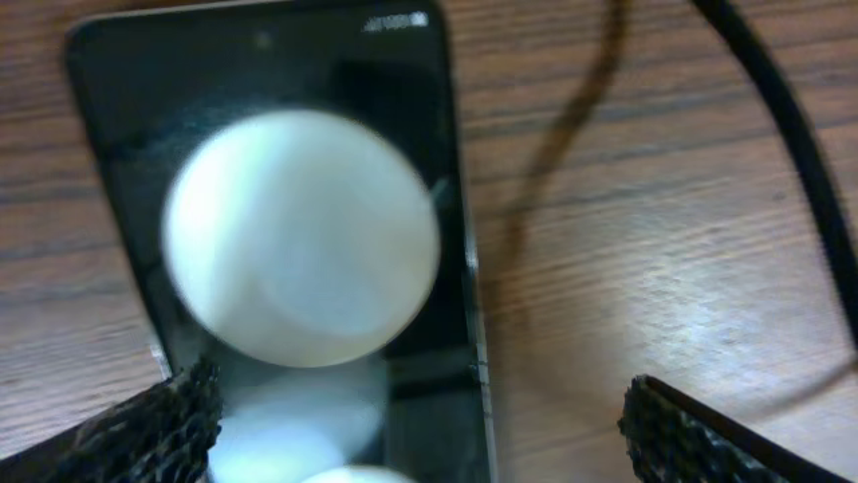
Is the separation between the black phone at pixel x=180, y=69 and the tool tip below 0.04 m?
no

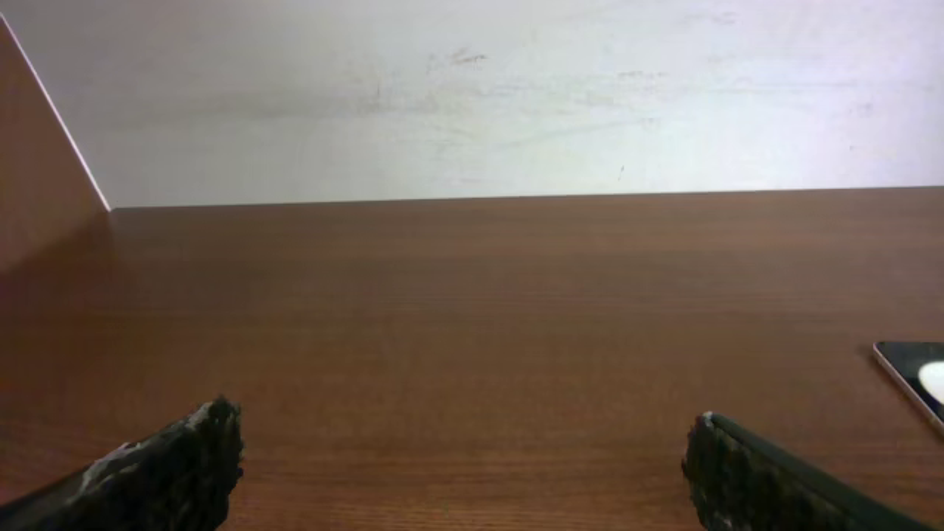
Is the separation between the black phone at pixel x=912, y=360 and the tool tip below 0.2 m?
no

